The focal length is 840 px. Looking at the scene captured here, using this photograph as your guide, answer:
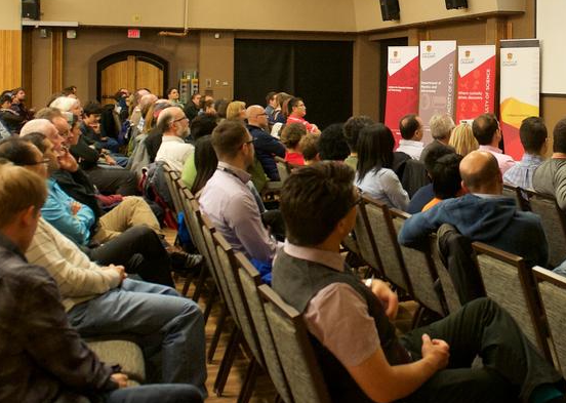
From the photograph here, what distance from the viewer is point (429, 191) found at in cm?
433

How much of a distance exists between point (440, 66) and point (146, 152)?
21.4 feet

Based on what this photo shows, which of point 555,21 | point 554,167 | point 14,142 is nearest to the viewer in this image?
point 14,142

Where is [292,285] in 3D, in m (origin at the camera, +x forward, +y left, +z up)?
(2.40, -0.03, -0.23)

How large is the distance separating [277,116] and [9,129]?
3.73 m

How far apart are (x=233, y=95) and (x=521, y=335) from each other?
15709 mm

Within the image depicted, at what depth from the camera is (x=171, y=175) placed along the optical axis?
5242 millimetres

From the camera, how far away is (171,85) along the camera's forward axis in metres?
17.6

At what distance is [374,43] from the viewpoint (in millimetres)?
18329

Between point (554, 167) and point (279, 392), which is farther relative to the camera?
point (554, 167)

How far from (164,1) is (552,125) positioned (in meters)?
8.75

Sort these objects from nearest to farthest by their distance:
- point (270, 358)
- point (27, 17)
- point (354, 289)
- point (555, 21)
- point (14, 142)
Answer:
1. point (354, 289)
2. point (270, 358)
3. point (14, 142)
4. point (555, 21)
5. point (27, 17)

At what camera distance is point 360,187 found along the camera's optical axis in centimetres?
521

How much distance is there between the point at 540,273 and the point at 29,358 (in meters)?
1.58

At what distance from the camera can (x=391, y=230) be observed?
13.9 ft

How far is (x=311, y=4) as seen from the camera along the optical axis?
17678 millimetres

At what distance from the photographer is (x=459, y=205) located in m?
3.40

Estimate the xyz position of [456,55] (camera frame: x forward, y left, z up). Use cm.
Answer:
(1263, -267, 223)

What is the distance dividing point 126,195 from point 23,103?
345 inches

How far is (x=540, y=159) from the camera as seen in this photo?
16.5ft

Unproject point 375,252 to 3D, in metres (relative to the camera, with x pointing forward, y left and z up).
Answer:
(4.86, -0.54, -0.29)

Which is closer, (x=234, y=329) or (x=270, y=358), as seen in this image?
(x=270, y=358)

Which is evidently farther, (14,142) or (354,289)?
(14,142)
